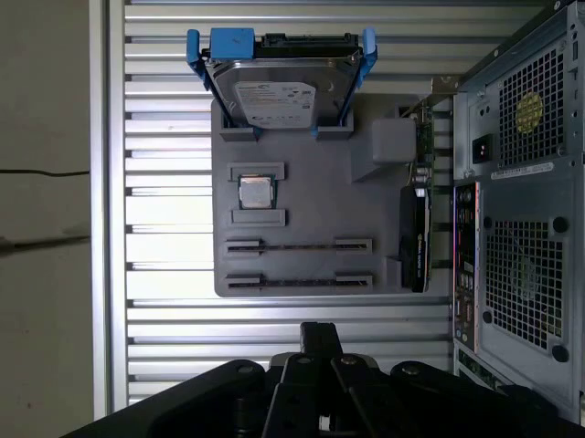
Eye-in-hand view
* **the expansion card at [417, 240] or the surface at [247, 406] farther away:** The expansion card at [417, 240].
* **the grey fixture plate at [311, 195] or the hard drive at [279, 87] farther away:** The grey fixture plate.
* **the surface at [46, 378] or the small square processor at [256, 192] farther away:** The surface at [46, 378].
* **the surface at [79, 212] or the surface at [142, 231] farther away:** The surface at [79, 212].
* **the surface at [31, 99] or the surface at [537, 84] farther away:** The surface at [31, 99].
* **spatial distance the small square processor at [256, 192] to the grey fixture plate at [311, 195]:** 56 mm.
* **the surface at [149, 131] camera depth:** 377 mm.
* **Euclidean distance the surface at [31, 99] to the hard drive at [279, 87]:** 1254 mm.
